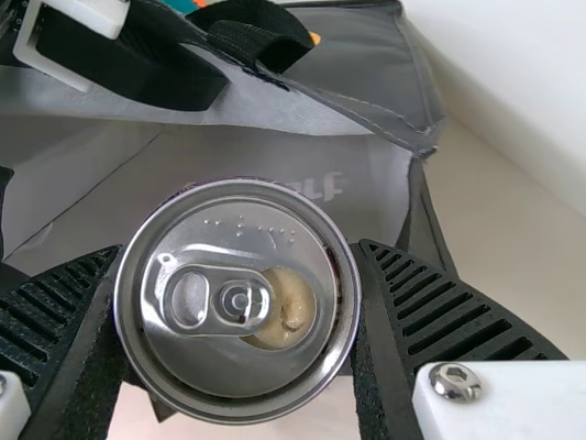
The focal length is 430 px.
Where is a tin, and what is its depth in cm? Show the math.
Position in the image: (236, 300)
Edges: (114, 301), (360, 301)
Size in the image = 360 - 114 = 246 px
Real size ≈ 5.5 cm
Depth = focal length * real size / size in the image = 430 * 5.5 / 246 = 9.6 cm
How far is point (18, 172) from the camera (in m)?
0.240
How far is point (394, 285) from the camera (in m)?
0.098
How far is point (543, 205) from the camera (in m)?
0.419
